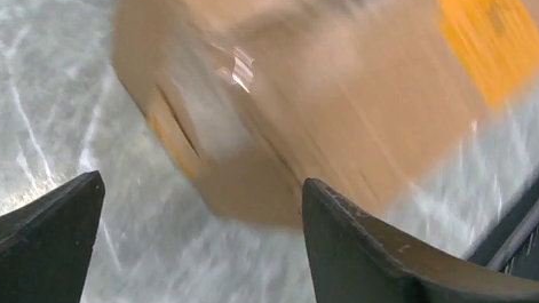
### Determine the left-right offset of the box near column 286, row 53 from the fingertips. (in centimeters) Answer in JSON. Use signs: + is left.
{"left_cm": -3.1}

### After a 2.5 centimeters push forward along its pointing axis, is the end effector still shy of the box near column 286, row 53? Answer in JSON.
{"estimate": true}

